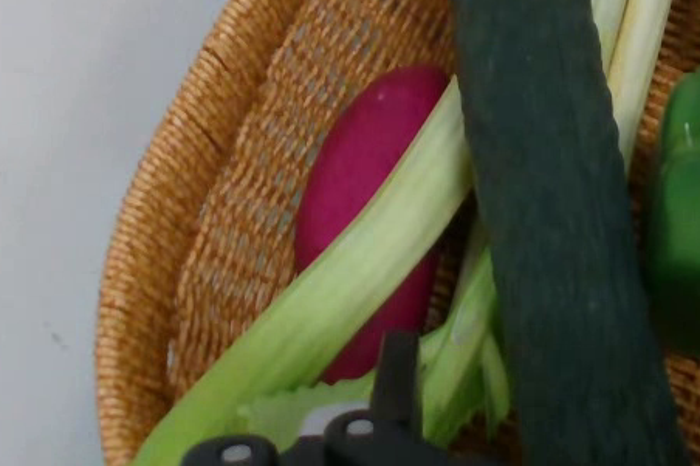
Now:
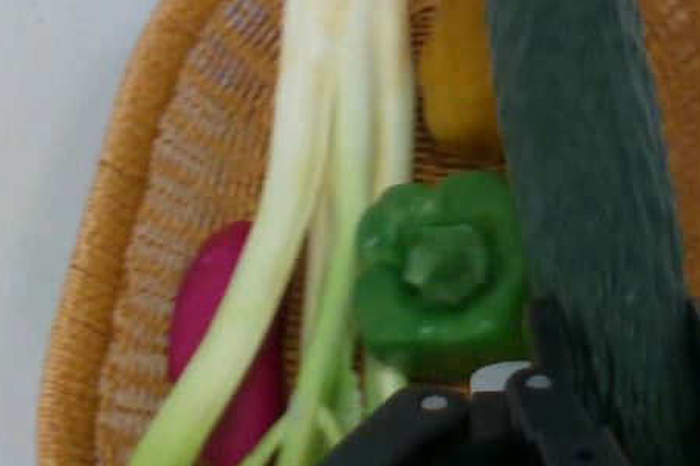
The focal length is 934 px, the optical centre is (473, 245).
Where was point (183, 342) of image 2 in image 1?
[325, 198]
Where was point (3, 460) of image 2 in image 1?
[14, 267]
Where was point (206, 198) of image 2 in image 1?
[375, 24]
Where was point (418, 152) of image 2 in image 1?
[658, 46]
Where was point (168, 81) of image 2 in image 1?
out of view
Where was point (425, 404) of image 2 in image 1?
on the gripper
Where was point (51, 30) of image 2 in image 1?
out of view
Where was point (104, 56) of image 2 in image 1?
out of view
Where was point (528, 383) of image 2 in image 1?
on the gripper
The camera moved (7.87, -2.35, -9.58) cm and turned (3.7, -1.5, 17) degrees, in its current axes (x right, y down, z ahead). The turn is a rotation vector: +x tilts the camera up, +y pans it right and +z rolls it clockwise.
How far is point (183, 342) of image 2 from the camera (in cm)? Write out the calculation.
Same point in image 1: (325, 198)
Lens distortion: small
With the camera's turn undone = (325, 198) rotated by (-3.7, 1.5, -17) degrees = (351, 299)
Shift in x = 351 - 183 = 168 px
Pixels from centre = 351 - 473 = -122 px
Depth = (focal length * move right - pixels from centre * move ahead) / shift = (934 * 7.87 - (-122) * (-9.58)) / 168 = (7350.58 - 1168.76) / 168 = 6181.82 / 168 = 36.8 cm
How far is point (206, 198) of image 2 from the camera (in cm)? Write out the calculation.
Same point in image 1: (375, 24)
Lens distortion: small
With the camera's turn undone = (375, 24) rotated by (-3.7, 1.5, -17) degrees = (350, 121)
Shift in x = 350 - 206 = 144 px
Pixels from centre = 350 - 473 = -123 px
Depth = (focal length * move right - pixels from centre * move ahead) / shift = (934 * 7.87 - (-123) * (-9.58)) / 144 = (7350.58 - 1178.34) / 144 = 6172.24 / 144 = 42.9 cm
